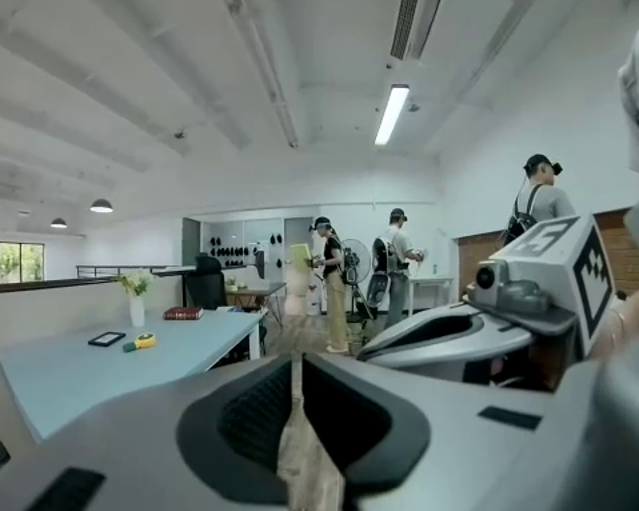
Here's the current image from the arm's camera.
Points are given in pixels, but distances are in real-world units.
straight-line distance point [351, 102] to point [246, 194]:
8.4 feet
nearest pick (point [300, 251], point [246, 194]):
Point [300, 251]
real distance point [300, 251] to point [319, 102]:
7.6 feet
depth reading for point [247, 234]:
17.8 feet
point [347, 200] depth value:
12.3 feet
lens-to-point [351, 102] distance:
8.6 feet
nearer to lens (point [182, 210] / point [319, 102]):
Point [319, 102]
